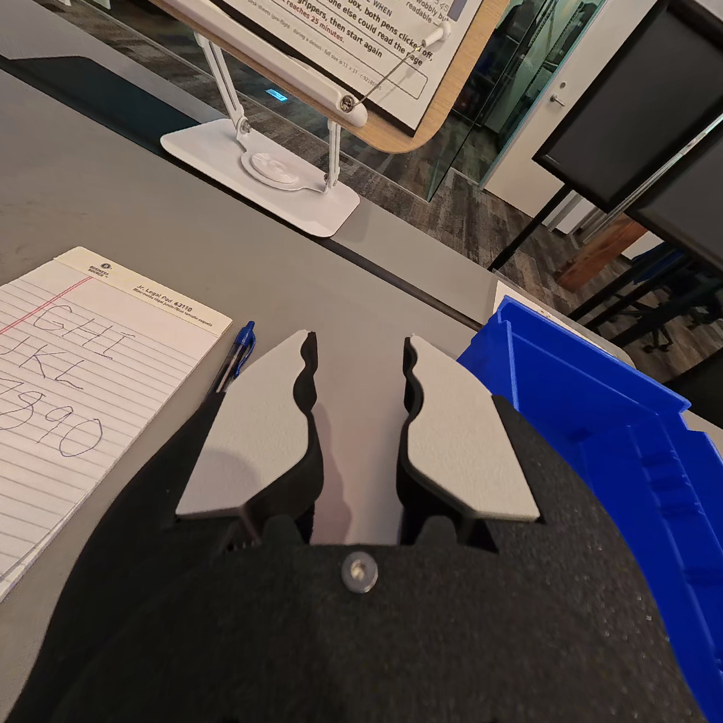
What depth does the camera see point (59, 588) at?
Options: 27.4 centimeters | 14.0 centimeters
14.0 centimeters
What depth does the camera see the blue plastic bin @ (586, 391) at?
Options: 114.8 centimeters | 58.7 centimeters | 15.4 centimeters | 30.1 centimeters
30.1 centimeters
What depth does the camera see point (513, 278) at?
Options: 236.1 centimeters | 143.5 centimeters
236.1 centimeters
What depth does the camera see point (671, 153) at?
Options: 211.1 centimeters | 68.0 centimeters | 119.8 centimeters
68.0 centimeters
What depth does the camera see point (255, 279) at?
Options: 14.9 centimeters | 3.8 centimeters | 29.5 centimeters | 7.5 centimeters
29.5 centimeters
